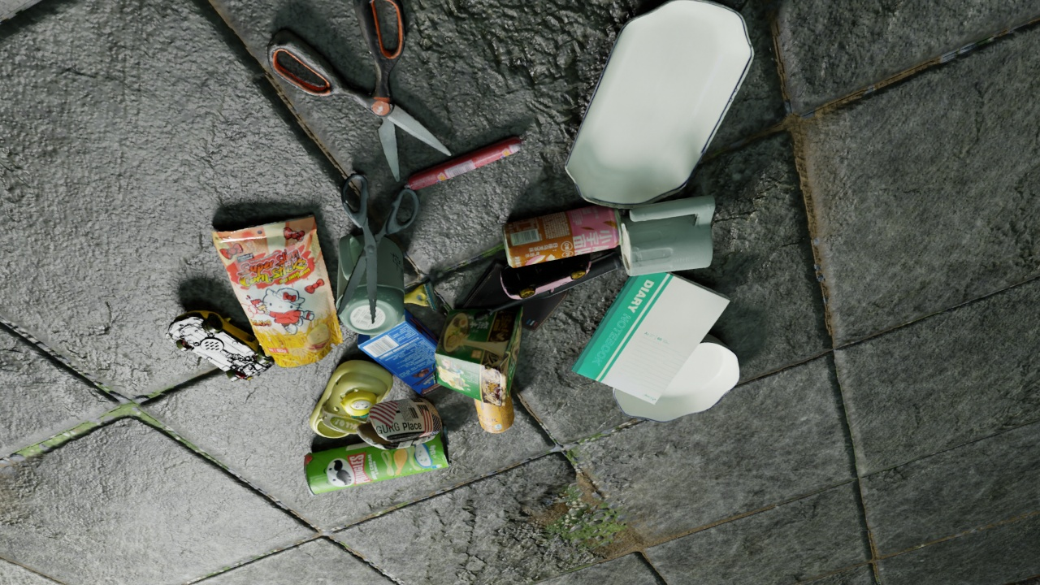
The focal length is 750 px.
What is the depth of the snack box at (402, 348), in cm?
109.4
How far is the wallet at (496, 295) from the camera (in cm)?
104.4
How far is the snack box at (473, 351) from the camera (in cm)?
104.5
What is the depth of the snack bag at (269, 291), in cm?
95.4
